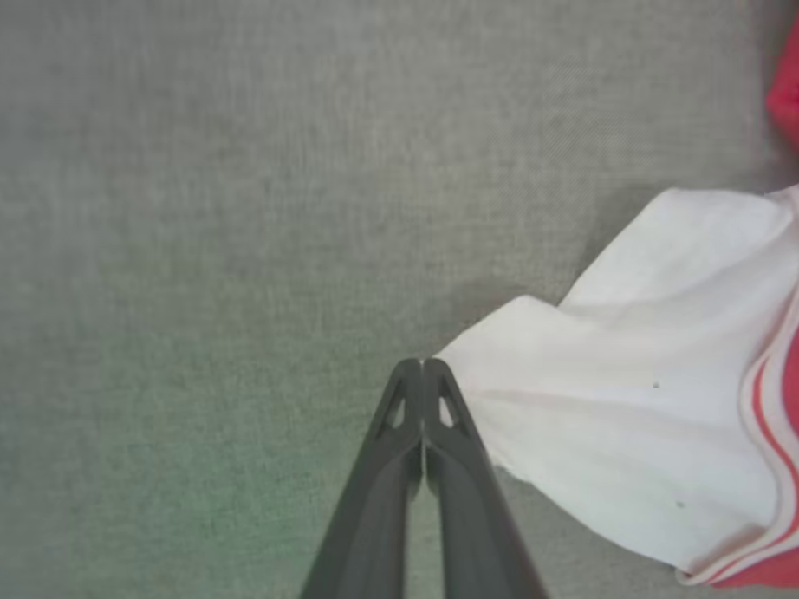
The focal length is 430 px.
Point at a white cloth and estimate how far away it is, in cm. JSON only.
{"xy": [599, 378], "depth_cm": 12.8}
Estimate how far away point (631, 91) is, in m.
0.137
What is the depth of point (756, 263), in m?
0.132
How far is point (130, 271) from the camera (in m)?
0.111
